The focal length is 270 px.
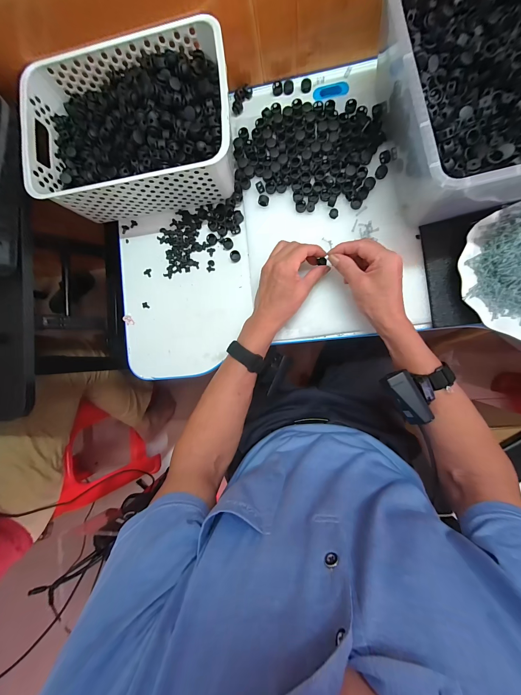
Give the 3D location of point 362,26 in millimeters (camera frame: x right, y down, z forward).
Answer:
(148, -466, 388)

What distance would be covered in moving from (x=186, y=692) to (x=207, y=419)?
0.802 feet

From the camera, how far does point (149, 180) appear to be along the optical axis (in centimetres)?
37.7

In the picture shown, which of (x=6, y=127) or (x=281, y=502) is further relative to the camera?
(x=6, y=127)

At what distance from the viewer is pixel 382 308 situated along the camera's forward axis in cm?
35.1

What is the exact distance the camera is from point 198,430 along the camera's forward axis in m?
0.373

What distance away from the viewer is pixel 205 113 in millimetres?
374

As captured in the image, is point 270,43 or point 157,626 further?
point 270,43

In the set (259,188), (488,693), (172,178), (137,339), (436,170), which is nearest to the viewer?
(488,693)

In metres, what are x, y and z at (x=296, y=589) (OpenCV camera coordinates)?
(0.026, 0.173, 0.192)

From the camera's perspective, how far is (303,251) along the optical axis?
1.222ft

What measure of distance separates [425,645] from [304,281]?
355 mm

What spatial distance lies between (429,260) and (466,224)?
6.5cm

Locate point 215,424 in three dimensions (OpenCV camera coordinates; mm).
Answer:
(-63, 107, 373)

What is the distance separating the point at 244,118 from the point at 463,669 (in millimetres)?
666

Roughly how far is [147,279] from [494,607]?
0.565m

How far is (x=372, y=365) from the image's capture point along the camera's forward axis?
55.8 cm

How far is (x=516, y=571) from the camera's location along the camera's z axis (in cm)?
21.6

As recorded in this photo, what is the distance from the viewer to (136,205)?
0.441m

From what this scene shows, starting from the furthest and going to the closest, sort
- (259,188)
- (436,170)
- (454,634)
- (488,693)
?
(259,188), (436,170), (454,634), (488,693)

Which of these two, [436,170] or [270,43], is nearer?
[436,170]

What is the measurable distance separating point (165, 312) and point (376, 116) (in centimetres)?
46.3

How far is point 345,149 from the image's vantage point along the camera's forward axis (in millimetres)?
417
